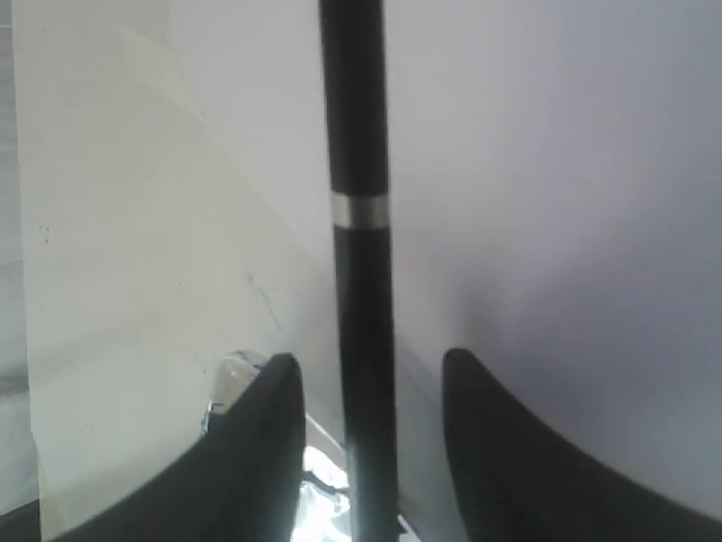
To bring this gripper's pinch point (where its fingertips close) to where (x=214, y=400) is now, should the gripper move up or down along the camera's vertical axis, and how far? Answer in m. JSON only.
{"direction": "down", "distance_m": 0.022}

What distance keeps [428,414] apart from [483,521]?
0.192 ft

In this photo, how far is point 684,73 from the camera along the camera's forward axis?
83 mm

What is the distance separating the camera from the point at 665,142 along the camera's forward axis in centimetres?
8.7

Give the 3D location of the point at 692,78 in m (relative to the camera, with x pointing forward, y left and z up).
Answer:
(0.082, -0.049, 0.025)

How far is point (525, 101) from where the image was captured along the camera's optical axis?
104 millimetres

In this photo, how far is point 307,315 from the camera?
0.183 meters

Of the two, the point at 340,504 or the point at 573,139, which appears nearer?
the point at 573,139

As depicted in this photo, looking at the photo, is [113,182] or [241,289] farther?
[113,182]

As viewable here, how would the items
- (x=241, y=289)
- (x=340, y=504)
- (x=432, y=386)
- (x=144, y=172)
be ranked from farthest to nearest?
1. (x=144, y=172)
2. (x=241, y=289)
3. (x=340, y=504)
4. (x=432, y=386)

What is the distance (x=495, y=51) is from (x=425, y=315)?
0.064 m

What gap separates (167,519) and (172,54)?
190 mm

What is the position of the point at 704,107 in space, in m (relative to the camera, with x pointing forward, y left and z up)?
(0.082, -0.051, 0.020)

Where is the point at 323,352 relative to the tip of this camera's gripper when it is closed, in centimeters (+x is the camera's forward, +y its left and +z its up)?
(6.0, 1.3, -0.1)

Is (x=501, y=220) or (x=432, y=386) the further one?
(x=432, y=386)

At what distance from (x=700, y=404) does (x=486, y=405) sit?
0.116ft

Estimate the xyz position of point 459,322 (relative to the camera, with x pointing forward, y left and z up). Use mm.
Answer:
(130, -23, -18)

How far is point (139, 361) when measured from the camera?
1.163 ft

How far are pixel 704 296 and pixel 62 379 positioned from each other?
646 mm

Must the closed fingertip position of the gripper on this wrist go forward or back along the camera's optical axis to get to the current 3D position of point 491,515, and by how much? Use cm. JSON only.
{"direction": "back", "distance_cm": 3.8}

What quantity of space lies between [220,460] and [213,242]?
15.5 cm

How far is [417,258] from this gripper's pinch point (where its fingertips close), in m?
0.037

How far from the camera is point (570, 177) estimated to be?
3.96 inches

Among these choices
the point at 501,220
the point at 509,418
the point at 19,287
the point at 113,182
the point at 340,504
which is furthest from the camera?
the point at 19,287

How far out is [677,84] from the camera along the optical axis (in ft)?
0.276

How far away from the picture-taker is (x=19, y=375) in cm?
108.9

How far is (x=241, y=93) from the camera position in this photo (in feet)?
0.596
